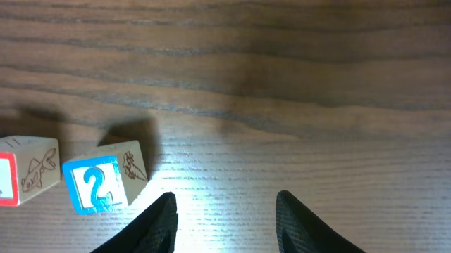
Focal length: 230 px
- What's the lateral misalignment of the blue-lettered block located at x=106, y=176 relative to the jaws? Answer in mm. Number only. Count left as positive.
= 59
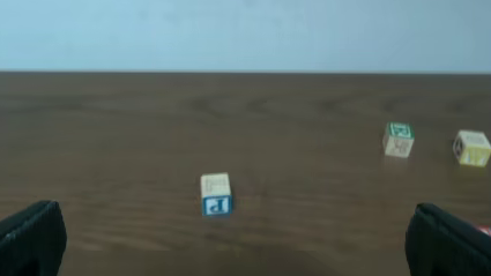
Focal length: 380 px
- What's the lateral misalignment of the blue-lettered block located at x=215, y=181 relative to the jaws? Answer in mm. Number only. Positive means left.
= 18
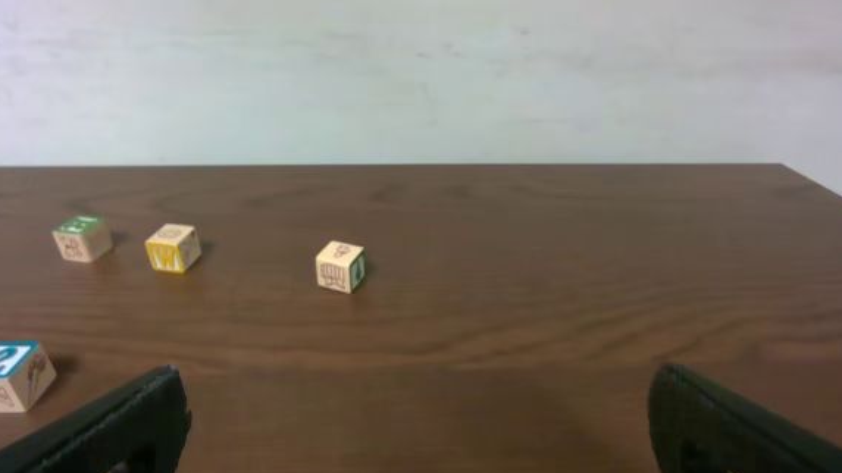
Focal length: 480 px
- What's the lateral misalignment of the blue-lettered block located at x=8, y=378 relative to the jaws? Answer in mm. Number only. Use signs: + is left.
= 231
